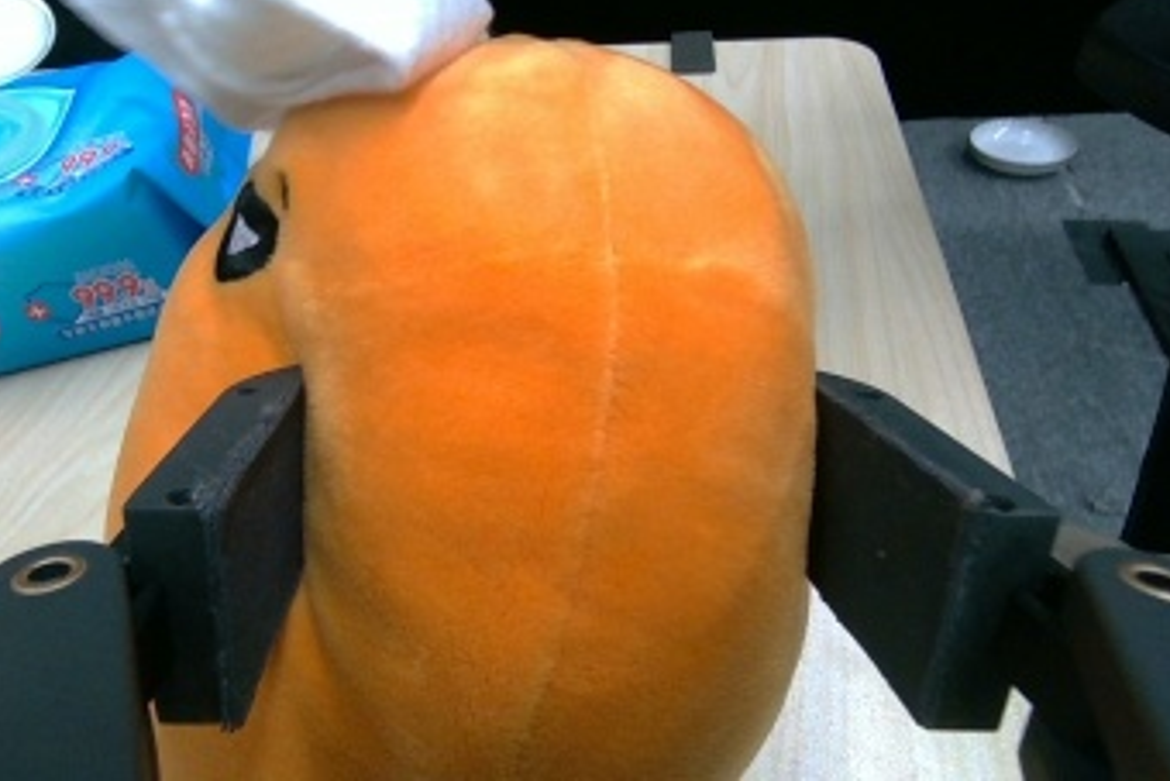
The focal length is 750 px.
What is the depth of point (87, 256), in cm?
23.1
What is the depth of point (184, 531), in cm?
6.3
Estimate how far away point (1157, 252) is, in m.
1.199
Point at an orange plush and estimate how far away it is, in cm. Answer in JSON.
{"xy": [528, 290], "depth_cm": 7.3}
